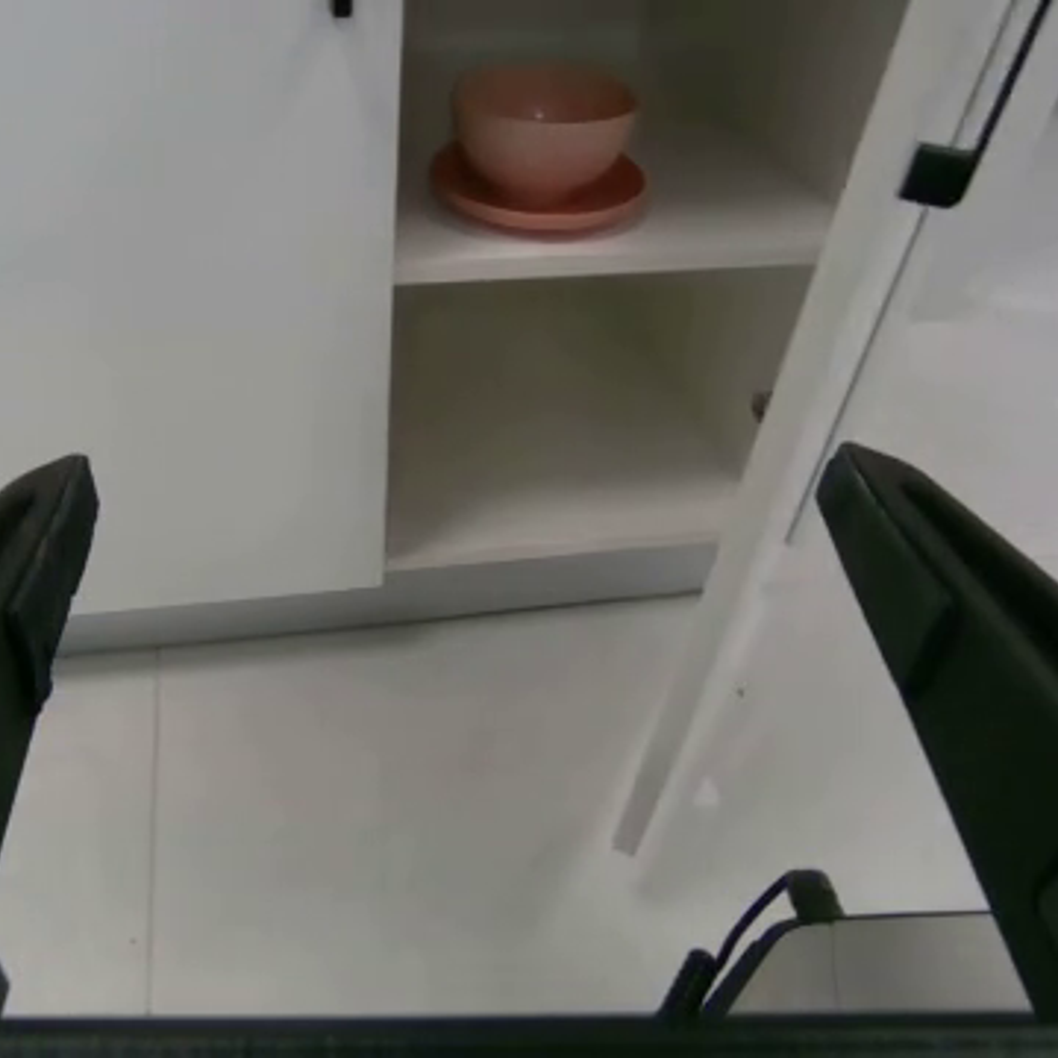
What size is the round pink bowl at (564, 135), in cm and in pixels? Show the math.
True size ≈ 12.4 cm
Edges: (459, 135), (627, 135)
Apparent size = 627 − 459 = 168 px
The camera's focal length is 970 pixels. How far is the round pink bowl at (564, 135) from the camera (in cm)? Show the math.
Depth = focal length × true size / apparent size = 970 × 12.4 / 168 = 71.6 cm
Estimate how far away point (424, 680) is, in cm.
91.8
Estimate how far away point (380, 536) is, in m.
0.825
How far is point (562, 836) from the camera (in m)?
0.808
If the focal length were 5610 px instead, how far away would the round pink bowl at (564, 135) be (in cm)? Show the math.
Depth = focal length × true size / apparent size = 5610 × 12.4 / 168 = 414.1 cm
